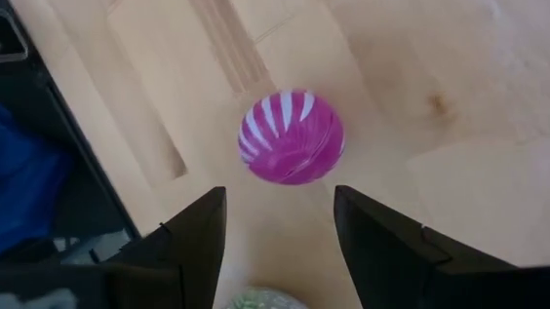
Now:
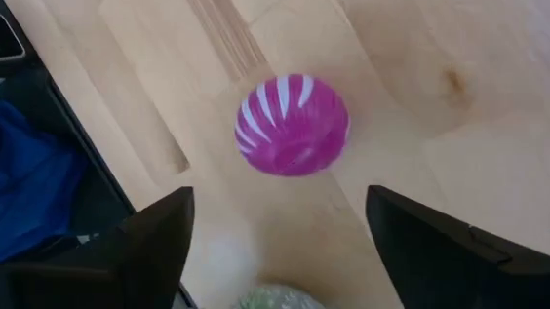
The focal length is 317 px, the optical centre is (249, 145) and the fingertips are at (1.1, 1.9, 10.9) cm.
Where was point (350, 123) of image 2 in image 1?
[344, 138]
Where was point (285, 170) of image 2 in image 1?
[283, 178]
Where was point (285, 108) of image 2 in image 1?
[287, 121]
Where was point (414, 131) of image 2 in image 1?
[402, 148]
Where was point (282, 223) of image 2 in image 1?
[274, 229]
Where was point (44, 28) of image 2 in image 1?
[48, 31]
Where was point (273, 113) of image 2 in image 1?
[276, 125]
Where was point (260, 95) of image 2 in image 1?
[265, 107]
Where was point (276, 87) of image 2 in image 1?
[280, 101]
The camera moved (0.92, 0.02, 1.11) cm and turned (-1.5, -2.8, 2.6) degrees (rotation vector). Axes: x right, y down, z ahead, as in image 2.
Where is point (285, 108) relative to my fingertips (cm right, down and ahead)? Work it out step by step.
Same point in image 1: (287, 121)
Lens distortion: small
Without the rotation = (287, 121) rotated by (1.5, 2.8, -2.6) degrees = (302, 110)
Parallax in x = 302 - 285 = 17 px
Pixels from centre = 302 - 249 = 53 px
Depth = (focal length · move right - pixels from centre · move ahead) / parallax = (317 · 0.92 - 53 · 1.11) / 17 = (291.64 - 58.83) / 17 = 232.81 / 17 = 13.7 cm
Right of the camera = (x - centre x) · depth / focal length = (285 - 249) · 13.7 / 317 = 1.6 cm
Down from the camera = (y - centre y) · depth / focal length = (108 - 145) · 13.7 / 317 = -1.6 cm
From the fingertips = (right, down, depth) - fingertips = (1.6, -1.6, 13.7) - (1.1, 1.9, 10.9) = (0.5, -3.5, 2.8) cm
Is that point where the fingertips would close? no
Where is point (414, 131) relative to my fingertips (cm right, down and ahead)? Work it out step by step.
Same point in image 1: (402, 148)
Lens distortion: small
Without the rotation = (402, 148) rotated by (1.5, 2.8, -2.6) degrees = (421, 132)
Parallax in x = 421 - 414 = 7 px, too small to triangulate
Depth ≈ 15.2 cm
Right of the camera = (x - centre x) · depth / focal length = (414 - 249) · 15.2 / 317 = 7.9 cm
Down from the camera = (y - centre y) · depth / focal length = (131 - 145) · 15.2 / 317 = -0.7 cm
From the fingertips = (right, down, depth) - fingertips = (7.9, -0.7, 15.2) - (1.1, 1.9, 10.9) = (6.8, -2.6, 4.3) cm
Is that point where the fingertips would close? no
